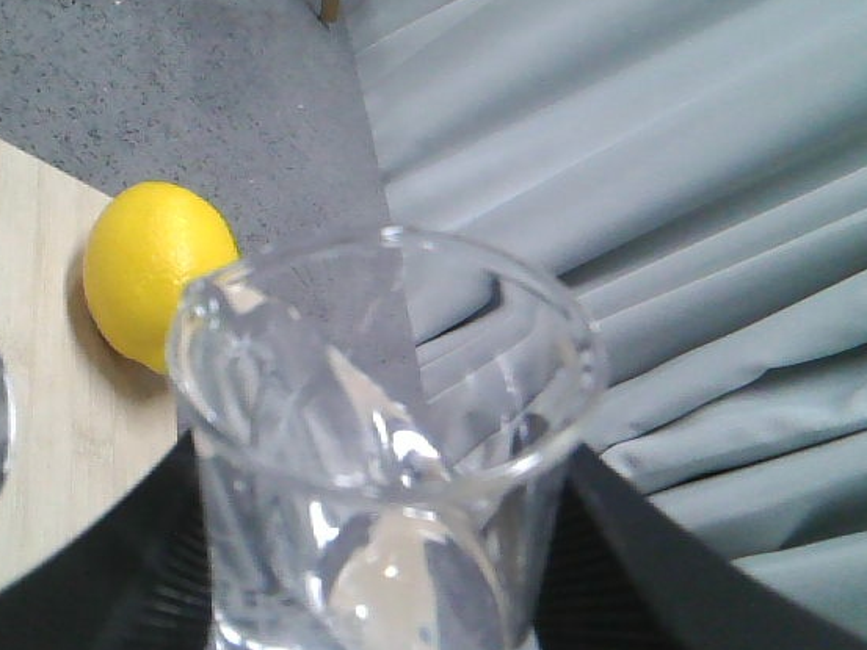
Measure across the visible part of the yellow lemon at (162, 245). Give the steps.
Actual size ≈ 7.4 cm
Opposite edges: (106, 338), (195, 192)
Apparent size = √((195 − 106)² + (338 − 192)²) = 171 px
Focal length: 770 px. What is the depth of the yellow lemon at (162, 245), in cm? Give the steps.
Depth = focal length × actual size ÷ apparent size = 770 × 7.4 ÷ 171 = 33.3 cm
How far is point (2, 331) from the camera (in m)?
0.29
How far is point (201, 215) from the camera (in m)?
0.33
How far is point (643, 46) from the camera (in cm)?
72.6
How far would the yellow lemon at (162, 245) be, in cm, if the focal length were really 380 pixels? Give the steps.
Depth = focal length × actual size ÷ apparent size = 380 × 7.4 ÷ 171 = 16.4 cm
